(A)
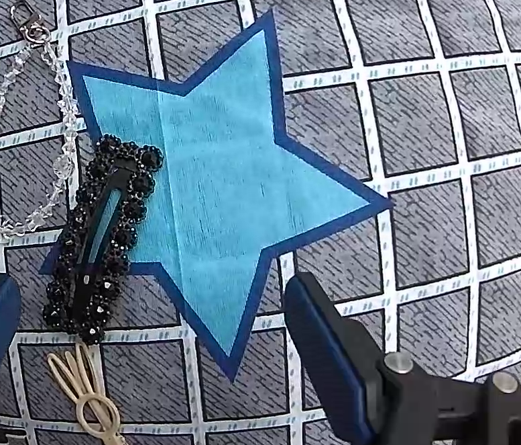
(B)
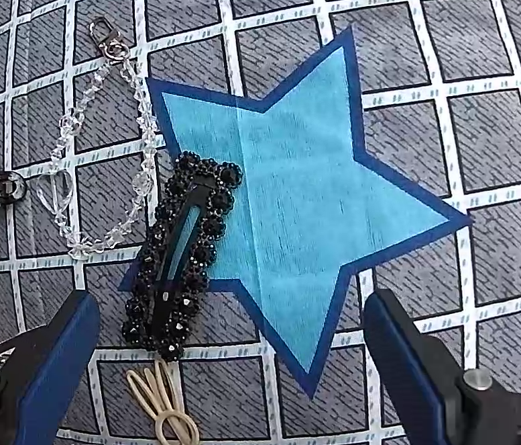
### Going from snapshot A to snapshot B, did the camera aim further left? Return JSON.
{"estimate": "yes"}

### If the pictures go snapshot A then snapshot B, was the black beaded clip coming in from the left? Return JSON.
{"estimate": "yes"}

